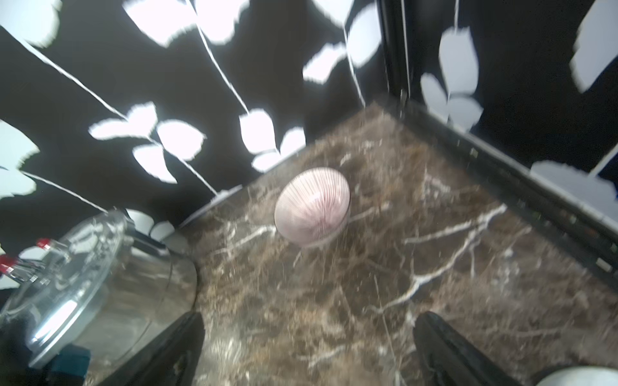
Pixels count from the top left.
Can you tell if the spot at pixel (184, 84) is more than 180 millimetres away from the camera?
Yes
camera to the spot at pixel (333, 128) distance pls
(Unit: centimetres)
40.6 centimetres
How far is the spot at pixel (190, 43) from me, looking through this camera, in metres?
0.311 metres
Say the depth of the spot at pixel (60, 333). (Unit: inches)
8.5 inches
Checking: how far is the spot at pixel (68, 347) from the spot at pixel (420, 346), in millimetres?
345 millimetres
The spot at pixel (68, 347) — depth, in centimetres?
23.0 centimetres
